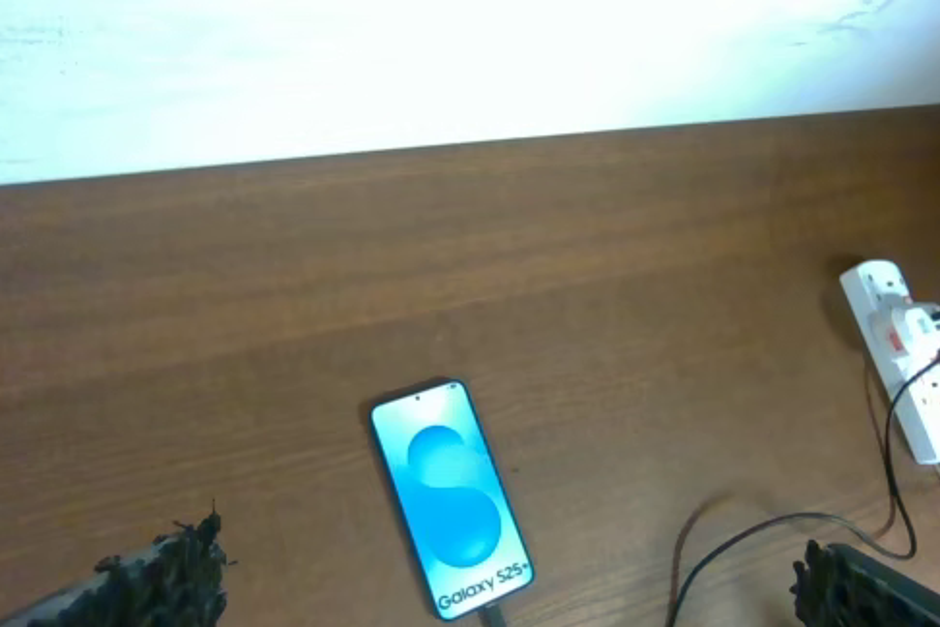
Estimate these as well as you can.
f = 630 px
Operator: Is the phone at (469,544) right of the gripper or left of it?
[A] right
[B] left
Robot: [B] left
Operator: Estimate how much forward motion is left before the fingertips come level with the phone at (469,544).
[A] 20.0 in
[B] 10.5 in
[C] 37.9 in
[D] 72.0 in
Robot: [B] 10.5 in
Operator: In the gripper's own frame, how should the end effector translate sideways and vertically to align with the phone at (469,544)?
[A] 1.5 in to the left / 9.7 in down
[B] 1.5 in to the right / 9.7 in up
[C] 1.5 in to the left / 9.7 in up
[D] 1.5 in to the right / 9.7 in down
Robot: [A] 1.5 in to the left / 9.7 in down
